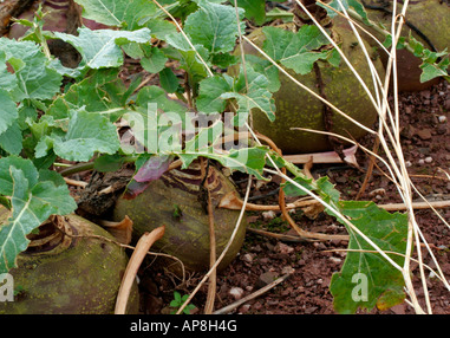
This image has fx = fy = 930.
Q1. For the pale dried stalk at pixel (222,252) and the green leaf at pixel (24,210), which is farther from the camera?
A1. The pale dried stalk is further away.

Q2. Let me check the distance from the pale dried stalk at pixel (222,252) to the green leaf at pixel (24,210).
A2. Roughly 0.22 meters in a straight line.

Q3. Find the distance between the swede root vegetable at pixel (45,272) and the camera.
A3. Around 0.71 meters.

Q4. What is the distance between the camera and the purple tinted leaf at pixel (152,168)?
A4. It's roughly 0.71 meters from the lens.

